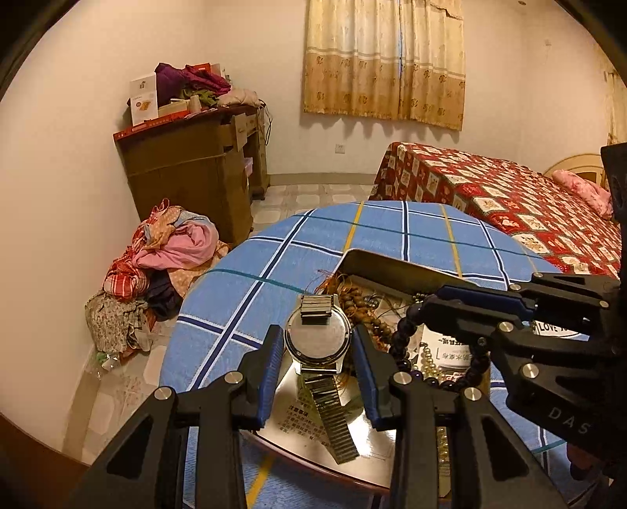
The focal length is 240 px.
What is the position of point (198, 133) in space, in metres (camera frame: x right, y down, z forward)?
(-0.506, -0.589, 0.827)

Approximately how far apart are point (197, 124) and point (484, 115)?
247.9cm

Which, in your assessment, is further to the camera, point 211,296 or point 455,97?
point 455,97

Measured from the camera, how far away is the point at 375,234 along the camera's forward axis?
34.2cm

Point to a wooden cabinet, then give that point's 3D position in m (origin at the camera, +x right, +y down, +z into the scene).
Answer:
(196,165), at (-0.539, -0.473, 0.918)

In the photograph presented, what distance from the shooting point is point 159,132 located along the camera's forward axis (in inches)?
30.97

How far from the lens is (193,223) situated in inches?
38.86

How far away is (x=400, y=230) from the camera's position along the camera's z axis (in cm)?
35.4

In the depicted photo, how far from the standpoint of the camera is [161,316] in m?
0.927

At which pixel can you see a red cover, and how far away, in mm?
(509, 204), 508 mm

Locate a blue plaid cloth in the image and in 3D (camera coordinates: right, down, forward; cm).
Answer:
[274,251], at (-5.2, -2.4, 30.3)

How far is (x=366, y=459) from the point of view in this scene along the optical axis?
124mm

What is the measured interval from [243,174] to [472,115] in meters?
2.175

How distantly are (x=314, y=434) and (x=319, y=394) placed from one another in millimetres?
56

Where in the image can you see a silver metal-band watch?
(318, 339)

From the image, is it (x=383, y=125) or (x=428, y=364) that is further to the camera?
(x=383, y=125)

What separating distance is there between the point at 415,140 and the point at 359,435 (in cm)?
238.4

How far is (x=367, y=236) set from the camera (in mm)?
337

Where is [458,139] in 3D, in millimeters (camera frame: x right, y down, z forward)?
(1399, -1286, 1808)

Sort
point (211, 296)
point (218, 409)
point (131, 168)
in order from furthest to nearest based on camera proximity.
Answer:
1. point (131, 168)
2. point (211, 296)
3. point (218, 409)

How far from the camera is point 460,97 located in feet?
4.881

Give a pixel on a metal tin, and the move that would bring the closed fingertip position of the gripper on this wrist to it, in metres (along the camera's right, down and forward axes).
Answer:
(376, 260), offset (0.062, -0.044, 0.112)
